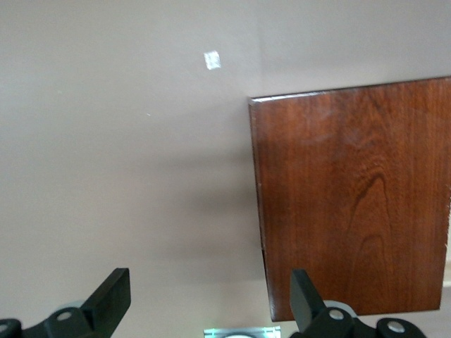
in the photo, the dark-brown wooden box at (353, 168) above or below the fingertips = Above
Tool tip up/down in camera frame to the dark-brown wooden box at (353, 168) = Up
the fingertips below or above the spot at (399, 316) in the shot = Above
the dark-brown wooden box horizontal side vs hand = Right
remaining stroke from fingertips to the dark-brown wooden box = 19.7 cm
